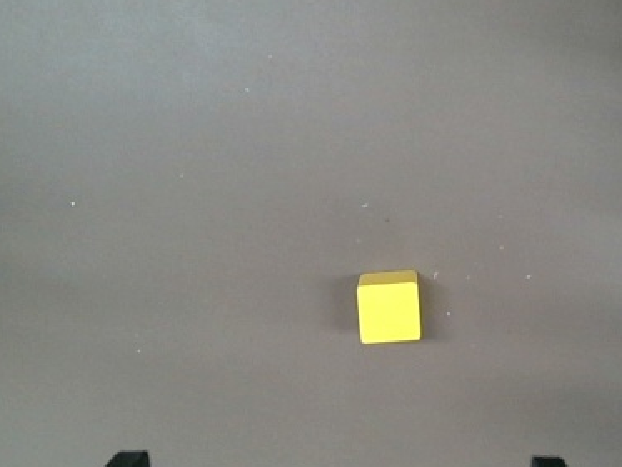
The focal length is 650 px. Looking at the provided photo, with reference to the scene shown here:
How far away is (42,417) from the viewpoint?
25.76 inches

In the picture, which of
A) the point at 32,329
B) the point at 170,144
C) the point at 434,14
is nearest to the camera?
the point at 434,14

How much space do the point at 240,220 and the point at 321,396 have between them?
177 mm

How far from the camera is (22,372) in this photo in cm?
65.0

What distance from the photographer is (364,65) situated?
54.6 cm

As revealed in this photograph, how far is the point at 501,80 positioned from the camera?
526 millimetres

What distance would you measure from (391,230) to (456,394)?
0.161 metres

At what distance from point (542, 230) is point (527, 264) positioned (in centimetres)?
3.2

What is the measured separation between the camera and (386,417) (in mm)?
591

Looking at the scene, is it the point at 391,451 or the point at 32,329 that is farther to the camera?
the point at 32,329

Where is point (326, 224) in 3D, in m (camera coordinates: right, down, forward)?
(0.015, -0.008, 0.573)

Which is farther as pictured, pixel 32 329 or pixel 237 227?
pixel 32 329

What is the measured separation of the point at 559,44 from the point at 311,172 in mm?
235

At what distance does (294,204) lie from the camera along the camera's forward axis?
57.5 centimetres

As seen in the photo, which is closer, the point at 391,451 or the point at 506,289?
the point at 506,289

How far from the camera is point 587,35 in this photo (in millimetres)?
507

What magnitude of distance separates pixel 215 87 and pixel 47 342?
0.291m

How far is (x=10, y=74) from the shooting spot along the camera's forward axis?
23.82 inches

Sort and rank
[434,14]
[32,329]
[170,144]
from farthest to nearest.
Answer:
1. [32,329]
2. [170,144]
3. [434,14]

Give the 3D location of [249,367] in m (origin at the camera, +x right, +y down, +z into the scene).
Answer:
(-0.056, 0.124, 0.608)

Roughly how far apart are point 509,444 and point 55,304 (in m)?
0.441

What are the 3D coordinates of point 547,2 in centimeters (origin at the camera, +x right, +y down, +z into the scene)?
(19.4, -19.0, 51.0)

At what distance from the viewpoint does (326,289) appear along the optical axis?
582 mm
